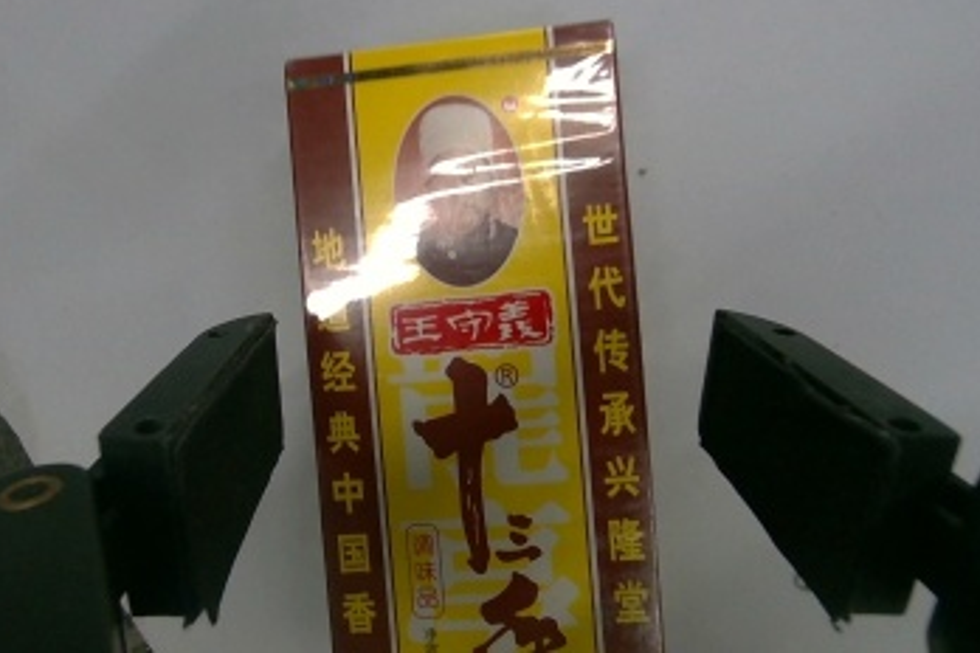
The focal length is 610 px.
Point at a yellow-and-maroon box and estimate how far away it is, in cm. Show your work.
Position in the image: (474, 372)
Edge pixels: (311, 362), (637, 336)
Span in the image = sqrt((637 - 311)^2 + (362 - 336)^2) = 327 px
Physical span: about 5.6 cm
Depth = focal length * physical span / span in the image = 610 * 5.6 / 327 = 10.4 cm
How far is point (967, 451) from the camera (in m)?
0.122
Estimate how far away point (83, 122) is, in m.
0.138
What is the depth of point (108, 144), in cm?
13.7
